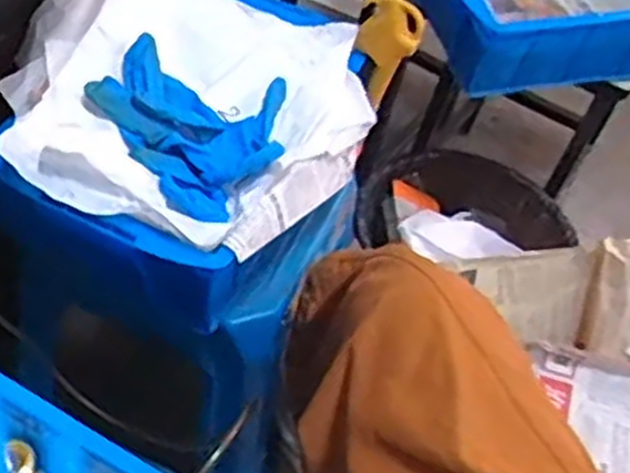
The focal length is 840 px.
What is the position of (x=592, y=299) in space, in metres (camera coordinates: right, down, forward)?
(0.333, 0.075, 1.074)

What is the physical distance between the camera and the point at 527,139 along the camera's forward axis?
1618mm

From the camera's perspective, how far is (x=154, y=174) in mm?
682

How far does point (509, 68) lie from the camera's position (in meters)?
0.994

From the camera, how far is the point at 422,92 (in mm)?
1558

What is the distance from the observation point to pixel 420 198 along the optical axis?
47.10 inches

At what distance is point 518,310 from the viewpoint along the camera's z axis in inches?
40.96

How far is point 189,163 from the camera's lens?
2.304ft

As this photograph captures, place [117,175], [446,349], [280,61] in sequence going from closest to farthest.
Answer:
[446,349], [117,175], [280,61]

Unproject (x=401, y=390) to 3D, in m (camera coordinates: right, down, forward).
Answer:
(0.055, 0.100, 0.565)

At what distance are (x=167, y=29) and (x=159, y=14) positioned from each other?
0.61 inches

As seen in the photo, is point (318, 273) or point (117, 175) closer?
point (117, 175)

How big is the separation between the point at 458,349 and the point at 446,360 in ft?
0.039

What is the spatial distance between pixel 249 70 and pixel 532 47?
0.367 m

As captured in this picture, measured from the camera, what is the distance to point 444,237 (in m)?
1.118

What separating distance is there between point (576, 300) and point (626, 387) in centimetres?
12.2

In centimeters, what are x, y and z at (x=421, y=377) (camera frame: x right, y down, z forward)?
(6.6, 8.9, 55.0)

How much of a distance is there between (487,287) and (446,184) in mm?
217

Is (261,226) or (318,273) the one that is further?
(318,273)

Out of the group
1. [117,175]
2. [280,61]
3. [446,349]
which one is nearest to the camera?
[446,349]

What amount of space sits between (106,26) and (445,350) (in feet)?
1.384

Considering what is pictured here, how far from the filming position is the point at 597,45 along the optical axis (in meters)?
0.986
